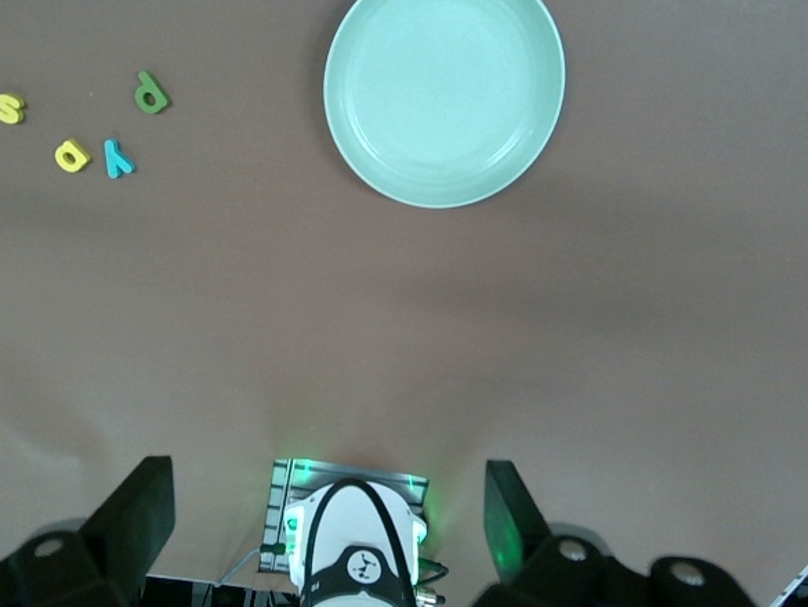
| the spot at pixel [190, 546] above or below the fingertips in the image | below |
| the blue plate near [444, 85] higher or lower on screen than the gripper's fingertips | higher |
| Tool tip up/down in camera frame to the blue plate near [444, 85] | up |
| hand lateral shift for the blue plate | right by 7.7 cm |
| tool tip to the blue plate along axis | 31.2 cm |
